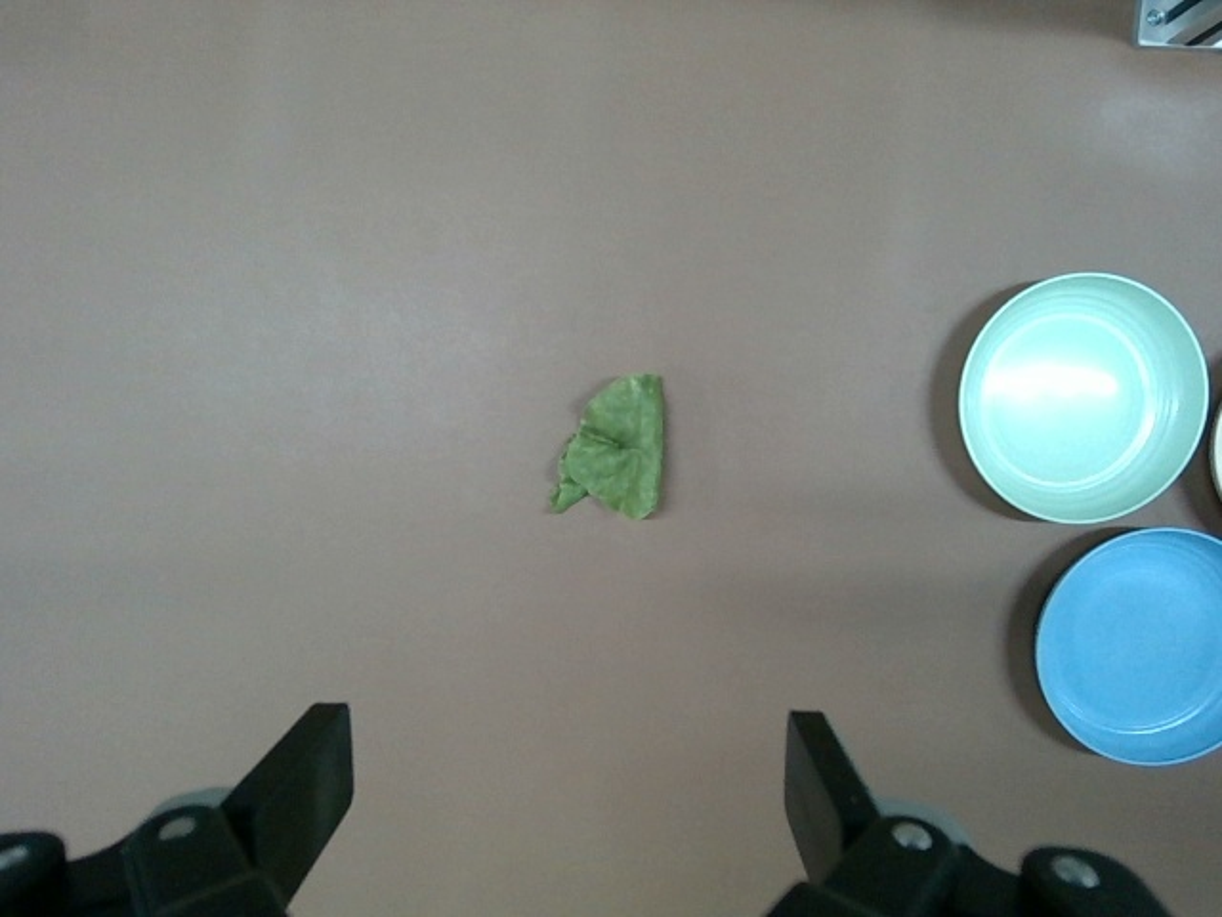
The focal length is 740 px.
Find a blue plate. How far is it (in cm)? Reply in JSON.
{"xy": [1144, 648], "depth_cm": 61.4}
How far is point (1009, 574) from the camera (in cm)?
61.5
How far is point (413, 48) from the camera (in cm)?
58.7
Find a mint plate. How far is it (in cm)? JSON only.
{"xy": [1085, 396], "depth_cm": 59.8}
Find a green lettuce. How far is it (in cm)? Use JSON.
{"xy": [615, 447], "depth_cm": 58.7}
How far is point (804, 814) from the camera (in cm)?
13.4
